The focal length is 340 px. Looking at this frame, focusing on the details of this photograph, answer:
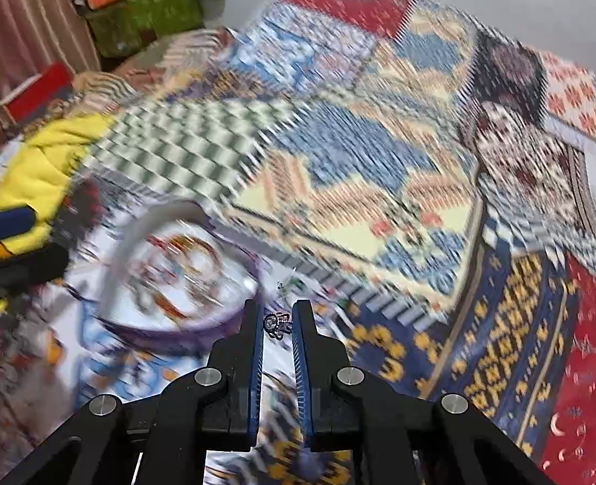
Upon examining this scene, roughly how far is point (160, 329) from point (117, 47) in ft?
5.579

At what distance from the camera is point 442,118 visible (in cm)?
42.5

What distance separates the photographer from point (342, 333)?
19.7cm

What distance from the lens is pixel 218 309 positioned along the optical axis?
0.591ft

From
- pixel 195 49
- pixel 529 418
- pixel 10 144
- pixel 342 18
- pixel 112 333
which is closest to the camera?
pixel 529 418

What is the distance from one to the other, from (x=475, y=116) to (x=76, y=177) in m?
0.548

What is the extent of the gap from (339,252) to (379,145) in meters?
0.108

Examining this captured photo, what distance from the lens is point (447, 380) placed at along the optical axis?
171 millimetres

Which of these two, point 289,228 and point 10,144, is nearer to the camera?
point 289,228

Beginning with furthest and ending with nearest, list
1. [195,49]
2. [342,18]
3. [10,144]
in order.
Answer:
[195,49]
[10,144]
[342,18]

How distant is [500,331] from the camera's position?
6.73 inches

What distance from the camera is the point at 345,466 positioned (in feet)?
0.481

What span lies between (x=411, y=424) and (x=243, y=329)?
57mm

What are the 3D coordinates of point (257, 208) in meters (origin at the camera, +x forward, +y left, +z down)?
(0.238, 0.029, -0.024)

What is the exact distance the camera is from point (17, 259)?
107mm

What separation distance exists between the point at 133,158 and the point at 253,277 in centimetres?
16.7

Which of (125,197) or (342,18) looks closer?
(125,197)

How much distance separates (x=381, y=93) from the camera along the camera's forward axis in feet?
1.465

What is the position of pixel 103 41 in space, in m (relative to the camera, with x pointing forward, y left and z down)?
(1.281, 0.974, -1.020)

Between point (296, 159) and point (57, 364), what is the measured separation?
0.229 m

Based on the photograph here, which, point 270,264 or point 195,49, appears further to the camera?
point 195,49

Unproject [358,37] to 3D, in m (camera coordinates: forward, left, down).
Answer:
(0.508, -0.112, -0.357)

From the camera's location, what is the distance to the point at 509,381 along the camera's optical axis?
16.2 centimetres
